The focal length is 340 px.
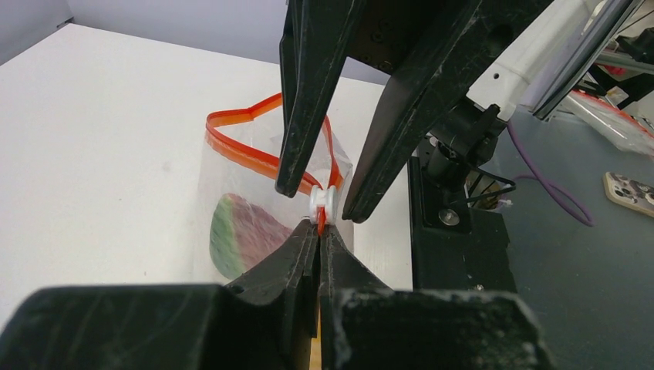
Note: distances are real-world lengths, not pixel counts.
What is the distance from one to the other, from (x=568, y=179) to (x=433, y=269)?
1.160ft

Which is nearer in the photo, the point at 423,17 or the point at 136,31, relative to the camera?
the point at 423,17

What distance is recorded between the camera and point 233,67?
2.160ft

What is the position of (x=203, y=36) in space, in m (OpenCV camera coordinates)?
(-0.272, -0.325, 0.708)

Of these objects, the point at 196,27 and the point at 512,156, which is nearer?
the point at 512,156

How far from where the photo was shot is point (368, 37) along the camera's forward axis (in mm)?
148

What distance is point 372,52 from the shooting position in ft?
0.506

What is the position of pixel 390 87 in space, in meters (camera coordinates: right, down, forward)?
(0.026, -0.045, 0.147)

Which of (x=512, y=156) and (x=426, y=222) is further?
(x=512, y=156)

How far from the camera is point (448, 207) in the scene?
0.490 m

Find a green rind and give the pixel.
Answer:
[222,237]

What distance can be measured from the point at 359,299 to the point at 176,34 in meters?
0.833

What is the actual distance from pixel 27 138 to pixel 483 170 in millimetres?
681

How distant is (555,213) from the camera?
20.71 inches

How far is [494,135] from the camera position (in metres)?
0.423

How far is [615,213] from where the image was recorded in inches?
21.66

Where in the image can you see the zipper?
(245, 154)

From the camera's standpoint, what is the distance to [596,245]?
49.7cm

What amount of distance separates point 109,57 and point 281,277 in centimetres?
72.1
